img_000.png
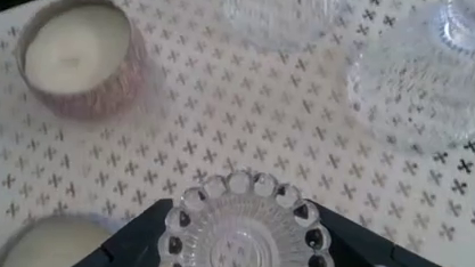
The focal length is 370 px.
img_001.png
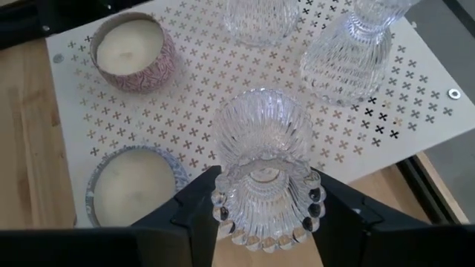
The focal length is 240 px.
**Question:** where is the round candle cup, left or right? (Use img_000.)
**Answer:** left

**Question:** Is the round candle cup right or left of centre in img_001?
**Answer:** left

